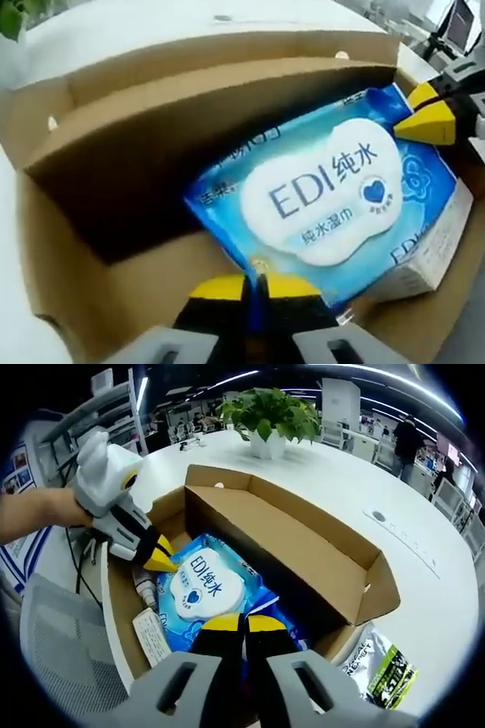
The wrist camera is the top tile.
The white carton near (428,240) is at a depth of 9.6 cm.
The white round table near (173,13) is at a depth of 36.8 cm.
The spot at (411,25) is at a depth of 131.1 cm.
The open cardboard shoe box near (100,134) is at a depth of 8.1 cm.
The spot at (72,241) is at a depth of 8.9 cm.
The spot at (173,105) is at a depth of 9.2 cm.
